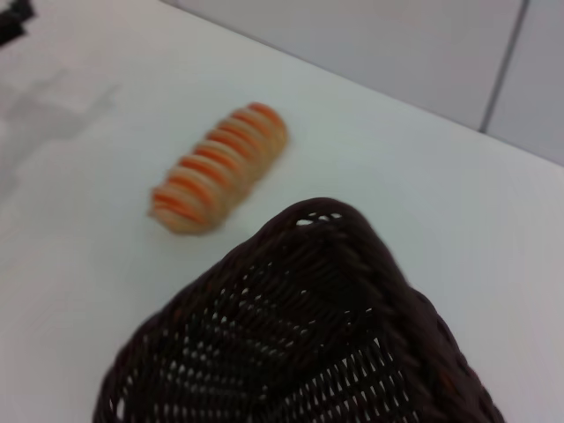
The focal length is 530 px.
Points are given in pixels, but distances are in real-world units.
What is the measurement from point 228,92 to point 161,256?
205 millimetres

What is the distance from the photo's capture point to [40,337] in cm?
38.1

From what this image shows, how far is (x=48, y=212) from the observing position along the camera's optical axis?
0.454m

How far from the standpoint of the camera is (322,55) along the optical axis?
1.783ft

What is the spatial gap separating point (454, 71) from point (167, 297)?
30.0 cm

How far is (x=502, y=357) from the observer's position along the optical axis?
0.353 meters

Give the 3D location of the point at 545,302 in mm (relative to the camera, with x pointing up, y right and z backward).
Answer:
(-63, 180, -377)

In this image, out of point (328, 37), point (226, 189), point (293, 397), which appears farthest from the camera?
point (328, 37)

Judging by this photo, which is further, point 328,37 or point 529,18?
point 328,37

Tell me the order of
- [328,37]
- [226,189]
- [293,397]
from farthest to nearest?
[328,37], [226,189], [293,397]

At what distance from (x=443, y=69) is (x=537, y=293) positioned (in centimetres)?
20.3

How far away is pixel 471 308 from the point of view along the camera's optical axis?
37.6cm

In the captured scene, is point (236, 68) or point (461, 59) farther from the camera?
point (236, 68)

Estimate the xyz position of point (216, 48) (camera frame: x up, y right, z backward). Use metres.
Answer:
(0.181, -0.079, -0.592)

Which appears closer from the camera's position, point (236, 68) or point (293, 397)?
point (293, 397)

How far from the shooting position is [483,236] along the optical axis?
0.414 metres

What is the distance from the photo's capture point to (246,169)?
17.00 inches

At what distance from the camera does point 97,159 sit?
0.492m

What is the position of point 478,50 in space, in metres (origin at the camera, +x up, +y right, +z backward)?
(0.129, 0.152, -0.429)

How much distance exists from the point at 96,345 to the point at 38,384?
0.043m

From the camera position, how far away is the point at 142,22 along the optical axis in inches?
25.00

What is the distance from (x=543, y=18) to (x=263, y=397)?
324 mm
